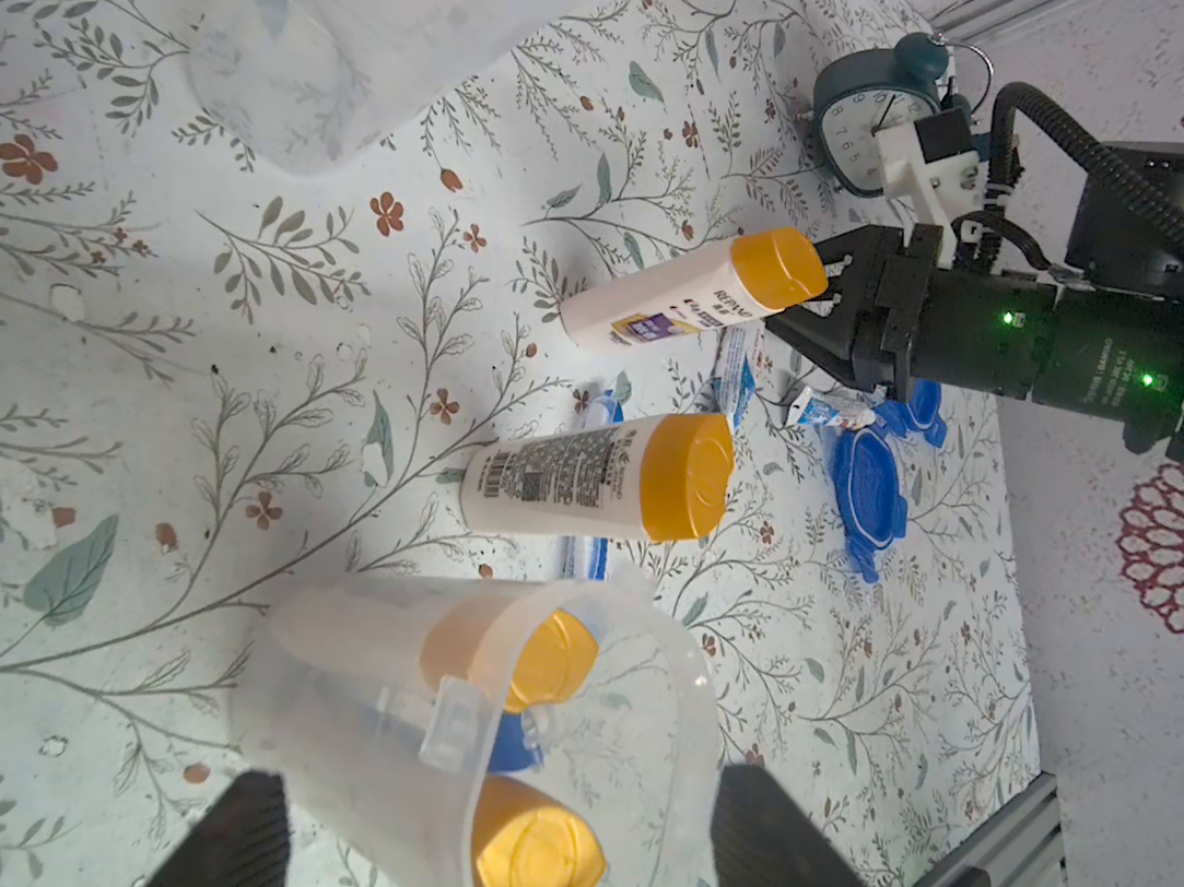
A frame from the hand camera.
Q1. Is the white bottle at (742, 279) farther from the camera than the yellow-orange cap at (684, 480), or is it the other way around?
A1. The white bottle is the farther one.

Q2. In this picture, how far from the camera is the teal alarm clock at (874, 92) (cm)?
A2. 49 cm.

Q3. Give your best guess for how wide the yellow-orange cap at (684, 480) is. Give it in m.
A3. 0.03 m, roughly.

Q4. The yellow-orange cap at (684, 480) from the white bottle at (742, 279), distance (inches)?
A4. 4 in

